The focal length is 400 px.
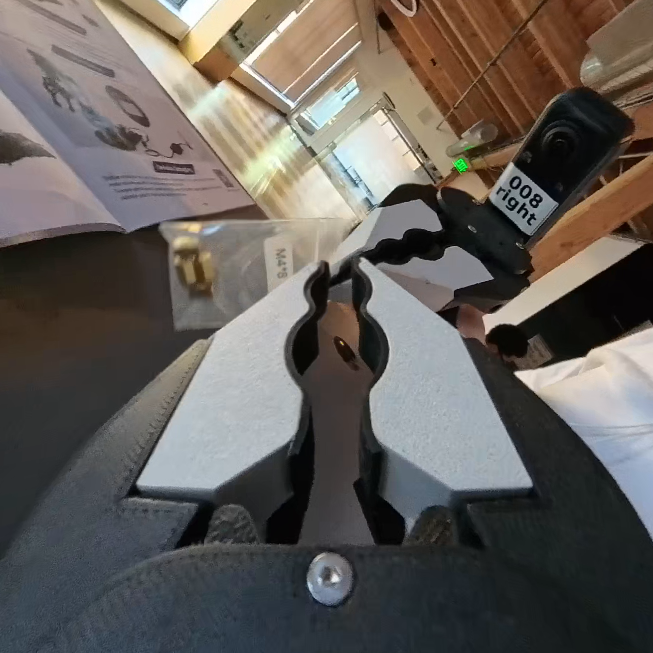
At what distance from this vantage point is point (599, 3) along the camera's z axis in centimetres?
311.4

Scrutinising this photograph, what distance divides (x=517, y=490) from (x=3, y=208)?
0.167 m

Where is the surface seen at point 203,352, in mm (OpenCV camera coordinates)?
(-28, 5, 94)

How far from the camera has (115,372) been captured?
0.151 metres

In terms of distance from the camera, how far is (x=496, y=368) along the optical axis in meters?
0.086

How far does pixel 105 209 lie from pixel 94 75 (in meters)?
0.155

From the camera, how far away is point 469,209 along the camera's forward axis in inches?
9.54

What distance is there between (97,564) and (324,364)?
24.6cm

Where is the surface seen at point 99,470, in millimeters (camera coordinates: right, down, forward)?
(-37, 24, 71)

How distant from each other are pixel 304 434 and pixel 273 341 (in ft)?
0.093

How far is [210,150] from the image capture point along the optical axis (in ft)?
1.250

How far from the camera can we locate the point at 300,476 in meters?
0.079

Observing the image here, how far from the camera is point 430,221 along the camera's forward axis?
0.702 ft

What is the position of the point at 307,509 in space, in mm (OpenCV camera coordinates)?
(-8, 84, 194)

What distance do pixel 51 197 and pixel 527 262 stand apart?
23.8 centimetres

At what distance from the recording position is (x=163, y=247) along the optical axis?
0.222m

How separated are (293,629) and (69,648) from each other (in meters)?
0.025

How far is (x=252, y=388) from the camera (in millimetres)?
84
